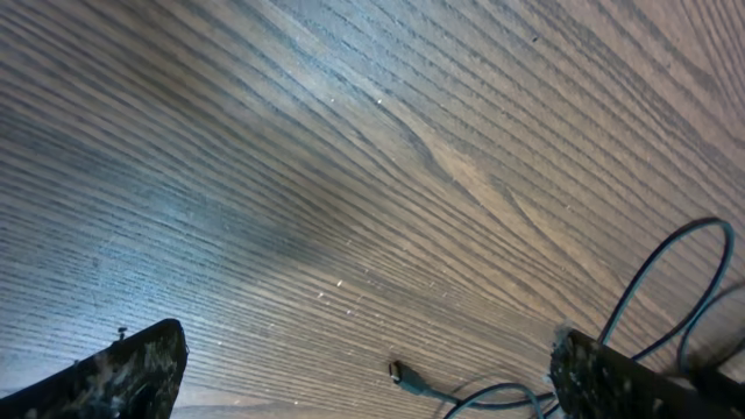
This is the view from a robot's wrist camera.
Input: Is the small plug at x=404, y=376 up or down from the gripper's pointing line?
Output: Down.
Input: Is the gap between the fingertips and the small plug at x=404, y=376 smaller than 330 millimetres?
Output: Yes.
